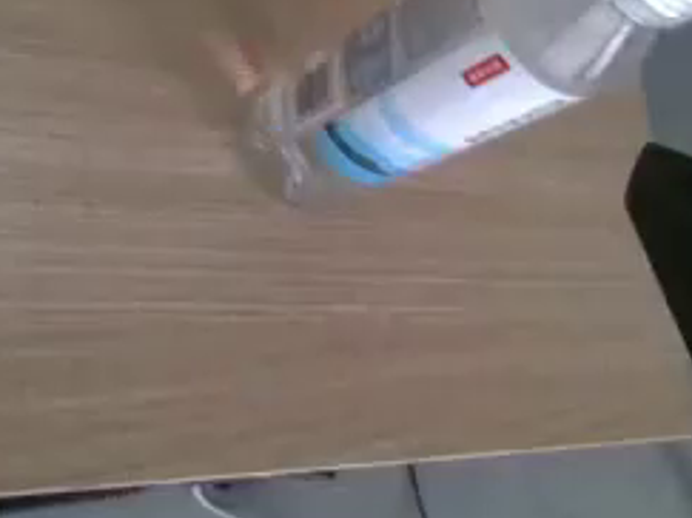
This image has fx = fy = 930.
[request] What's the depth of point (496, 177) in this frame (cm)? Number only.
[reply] 46.9
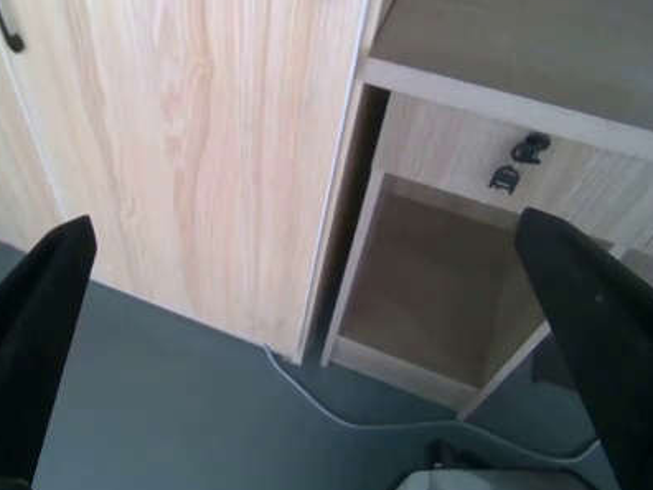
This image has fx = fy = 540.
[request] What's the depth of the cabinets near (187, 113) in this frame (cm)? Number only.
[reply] 59.5
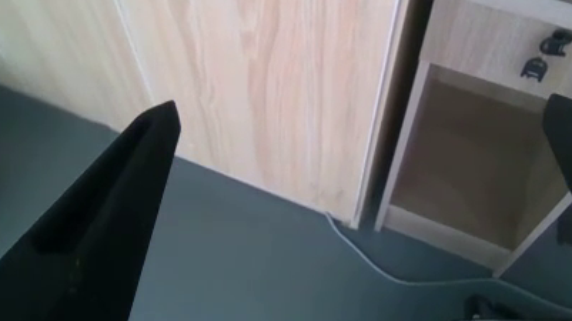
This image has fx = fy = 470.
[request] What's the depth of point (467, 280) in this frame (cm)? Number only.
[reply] 96.9
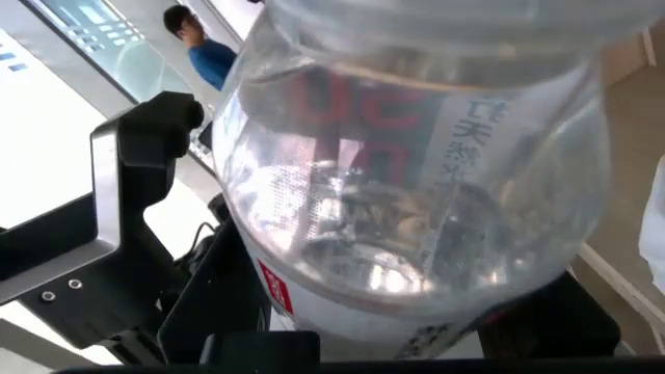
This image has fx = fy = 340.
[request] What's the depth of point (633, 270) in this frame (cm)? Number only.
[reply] 45.8
